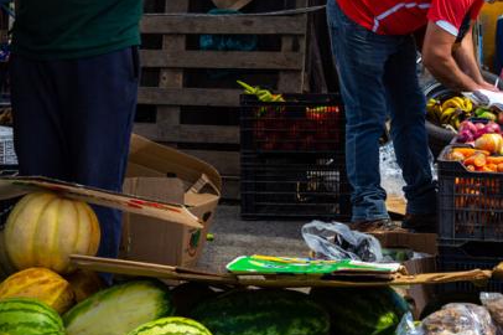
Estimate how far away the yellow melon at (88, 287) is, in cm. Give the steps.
Endpoints: (73, 299), (105, 280)
True span ≈ 12.7 cm
Apparent span = √((105 − 73)² + (299 − 280)²) = 37 px
Focal length ≈ 1290 px
Distance = focal length × true span ÷ apparent span = 1290 × 12.7 ÷ 37 = 442.8 cm
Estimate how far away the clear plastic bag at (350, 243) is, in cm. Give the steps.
Endpoints: (302, 238), (381, 245)
True span ≈ 33.1 cm
Apparent span = √((381 − 302)² + (245 − 238)²) = 79 px
Distance = focal length × true span ÷ apparent span = 1290 × 33.1 ÷ 79 = 540.5 cm
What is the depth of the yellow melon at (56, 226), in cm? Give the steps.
Endpoints: (2, 231), (100, 231)
True span ≈ 32.6 cm
Apparent span = 100 − 2 = 98 px
Distance = focal length × true span ÷ apparent span = 1290 × 32.6 ÷ 98 = 429.1 cm
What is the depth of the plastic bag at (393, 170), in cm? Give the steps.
Endpoints: (384, 144), (400, 198)
True span ≈ 36.7 cm
Apparent span = √((400 − 384)² + (198 − 144)²) = 56 px
Distance = focal length × true span ÷ apparent span = 1290 × 36.7 ÷ 56 = 845.4 cm
